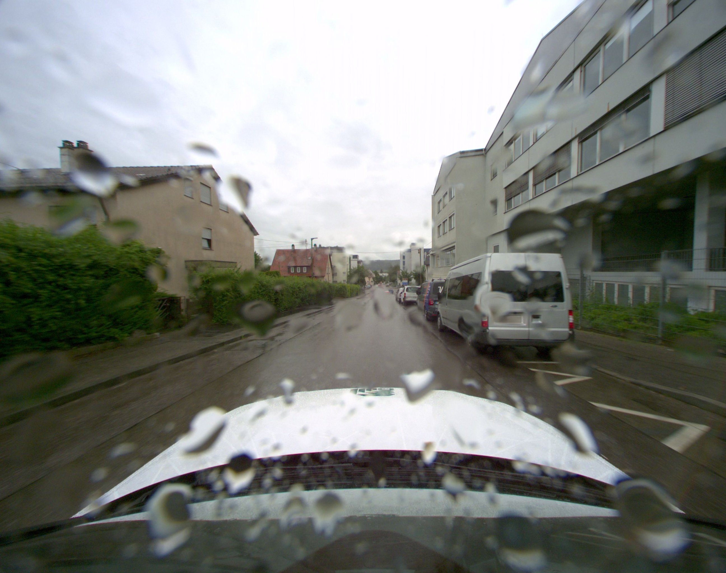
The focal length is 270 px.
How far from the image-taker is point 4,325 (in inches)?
178

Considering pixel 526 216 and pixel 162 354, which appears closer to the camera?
pixel 162 354

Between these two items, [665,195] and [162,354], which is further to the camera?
[665,195]

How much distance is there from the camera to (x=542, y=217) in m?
17.2

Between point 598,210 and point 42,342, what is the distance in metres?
22.8

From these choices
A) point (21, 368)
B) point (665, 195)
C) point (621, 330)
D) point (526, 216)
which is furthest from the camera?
point (526, 216)

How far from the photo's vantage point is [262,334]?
9.62 meters

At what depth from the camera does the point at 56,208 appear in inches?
431

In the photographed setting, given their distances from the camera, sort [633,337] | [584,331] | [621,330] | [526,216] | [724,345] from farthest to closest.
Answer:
[526,216] → [584,331] → [621,330] → [633,337] → [724,345]

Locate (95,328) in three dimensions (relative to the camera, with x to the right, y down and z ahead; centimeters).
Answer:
(-606, 96, 605)

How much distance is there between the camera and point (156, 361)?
5.52m

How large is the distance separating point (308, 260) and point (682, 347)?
49015 mm

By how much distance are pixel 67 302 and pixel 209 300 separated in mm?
5282

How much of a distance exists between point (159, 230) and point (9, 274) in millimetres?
9428

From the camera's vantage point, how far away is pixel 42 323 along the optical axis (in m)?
4.98

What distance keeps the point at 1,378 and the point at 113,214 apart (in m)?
8.73

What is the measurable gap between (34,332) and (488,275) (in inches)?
348

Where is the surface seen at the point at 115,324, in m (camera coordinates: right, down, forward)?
(-6.28, 0.96, 6.76)

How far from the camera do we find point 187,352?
20.7 feet

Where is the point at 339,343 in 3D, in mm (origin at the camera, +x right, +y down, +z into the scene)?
(-801, 1606, 7520)

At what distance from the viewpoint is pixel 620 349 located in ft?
20.1

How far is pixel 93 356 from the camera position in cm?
582

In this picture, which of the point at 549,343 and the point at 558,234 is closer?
the point at 549,343
